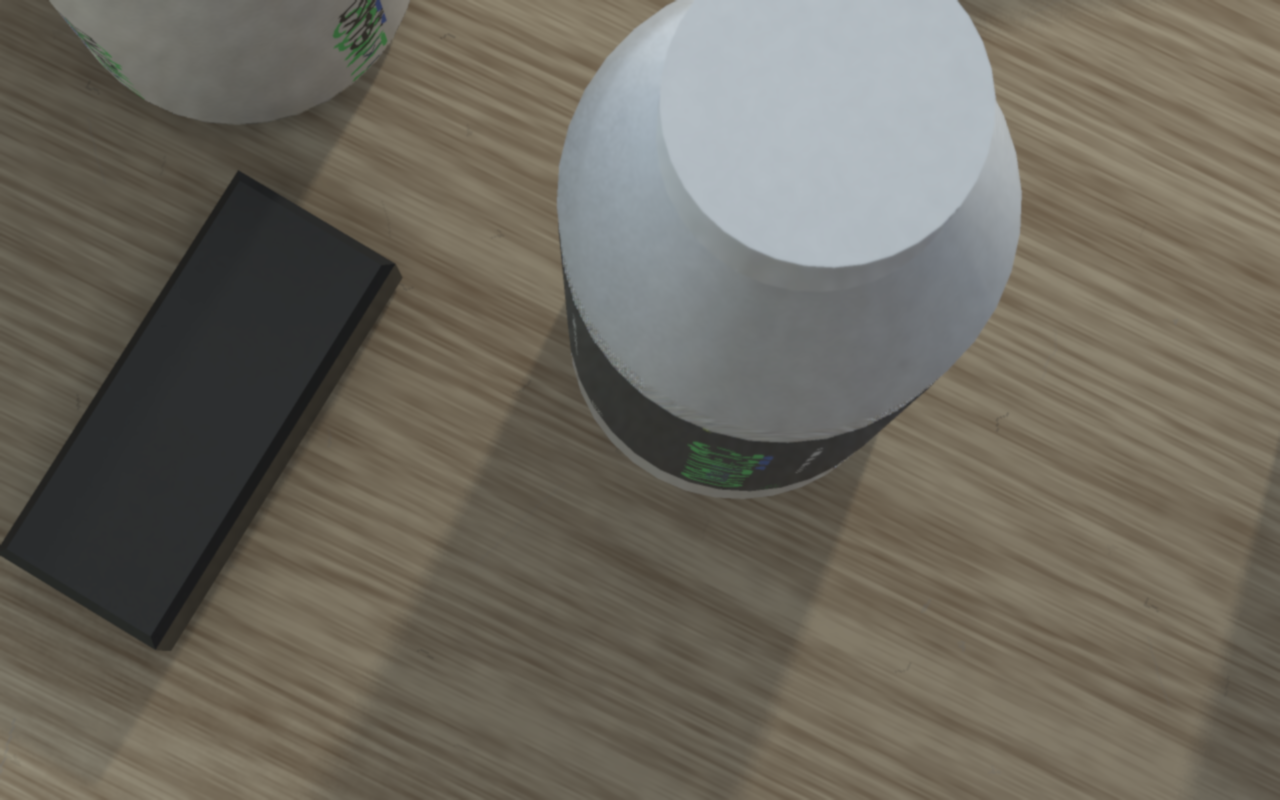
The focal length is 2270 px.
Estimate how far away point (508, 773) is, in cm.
32.9
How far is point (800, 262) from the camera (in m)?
0.20
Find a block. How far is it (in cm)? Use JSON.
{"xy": [201, 413], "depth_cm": 32.0}
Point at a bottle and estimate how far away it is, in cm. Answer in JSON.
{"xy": [780, 231], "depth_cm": 20.1}
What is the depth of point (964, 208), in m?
0.22
